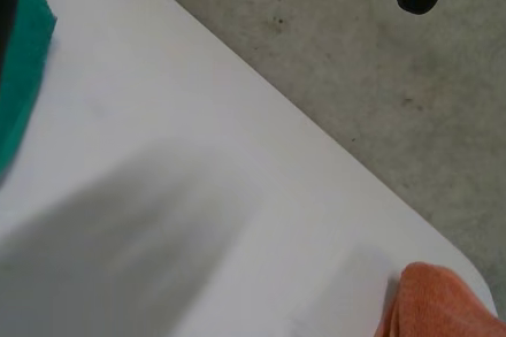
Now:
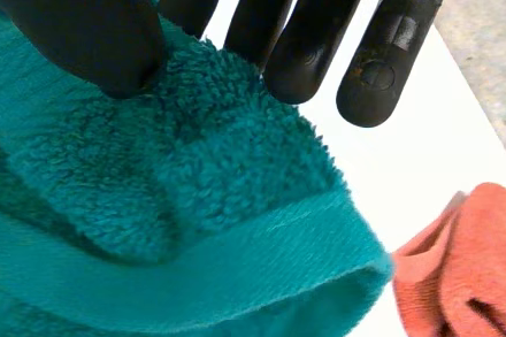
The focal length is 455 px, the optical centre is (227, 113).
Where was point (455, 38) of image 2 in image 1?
[335, 125]
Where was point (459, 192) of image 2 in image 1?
[391, 279]
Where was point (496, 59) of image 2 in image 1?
[375, 133]
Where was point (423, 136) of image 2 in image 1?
[339, 239]
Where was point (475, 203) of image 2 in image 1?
[408, 296]
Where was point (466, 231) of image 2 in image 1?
out of view
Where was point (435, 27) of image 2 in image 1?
[314, 121]
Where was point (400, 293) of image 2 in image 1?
out of view
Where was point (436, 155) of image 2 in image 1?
[357, 253]
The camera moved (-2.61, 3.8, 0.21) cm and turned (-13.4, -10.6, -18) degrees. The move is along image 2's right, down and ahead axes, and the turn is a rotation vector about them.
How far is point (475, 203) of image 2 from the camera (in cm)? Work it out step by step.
Same point in image 1: (408, 296)
Lens distortion: small
Corrected for the turn = (408, 296) rotated by (13.4, 10.6, 18) degrees = (442, 251)
Shift in y = 251 - 203 = 48 px
Pixels from centre = 251 - 113 = 138 px
Depth = (focal length × move down - pixels from centre × move ahead) / shift = (455 × 3.8 - 138 × 0.21) / 48 = (1729 - 28.98) / 48 = 1700.02 / 48 = 35.4 cm
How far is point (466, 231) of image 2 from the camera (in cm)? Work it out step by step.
Same point in image 1: out of view, so can't triangulate
Estimated depth ≈ 30.5 cm
